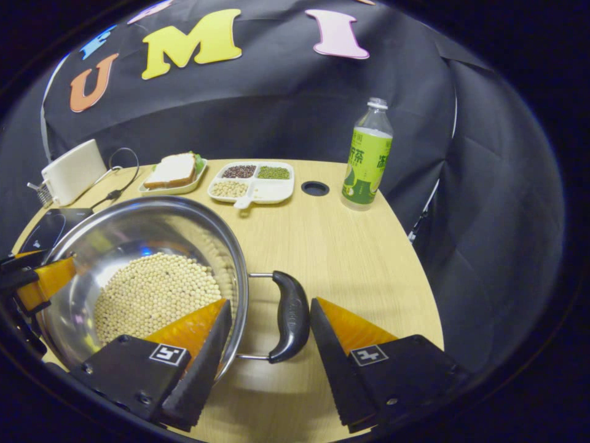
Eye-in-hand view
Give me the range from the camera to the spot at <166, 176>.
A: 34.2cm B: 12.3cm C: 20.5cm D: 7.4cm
A: 34.2cm
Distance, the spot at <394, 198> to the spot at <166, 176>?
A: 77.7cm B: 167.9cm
A: 77.7cm
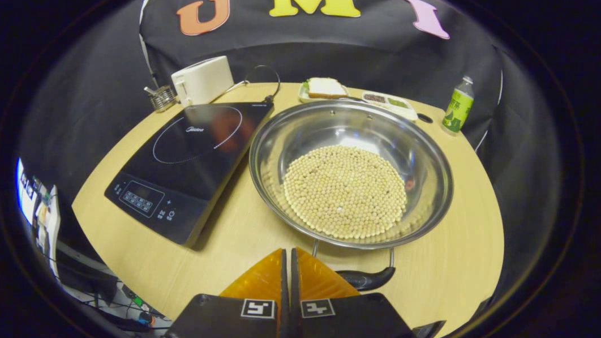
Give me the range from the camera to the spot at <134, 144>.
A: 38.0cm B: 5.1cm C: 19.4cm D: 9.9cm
A: 38.0cm
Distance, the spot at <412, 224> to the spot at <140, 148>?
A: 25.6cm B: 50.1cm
B: 50.1cm
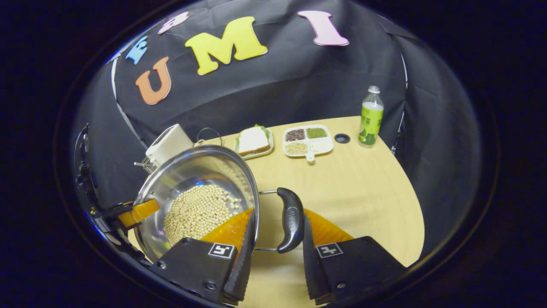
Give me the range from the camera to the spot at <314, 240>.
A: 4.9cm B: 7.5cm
B: 7.5cm
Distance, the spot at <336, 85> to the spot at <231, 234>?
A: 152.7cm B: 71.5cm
B: 71.5cm
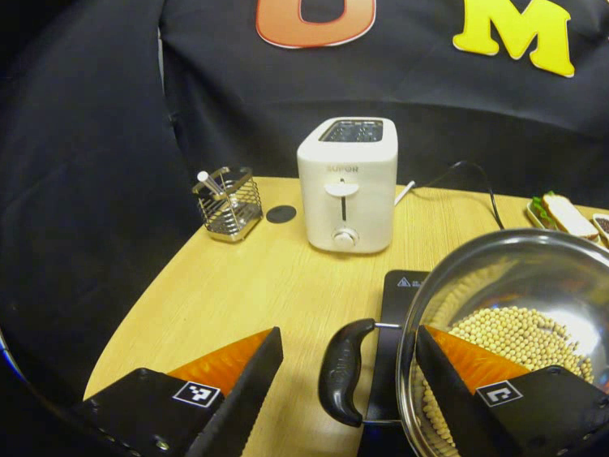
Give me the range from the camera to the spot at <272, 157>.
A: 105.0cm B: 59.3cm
B: 59.3cm
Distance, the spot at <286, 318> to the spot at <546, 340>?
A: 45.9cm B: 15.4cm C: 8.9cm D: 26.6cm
D: 26.6cm
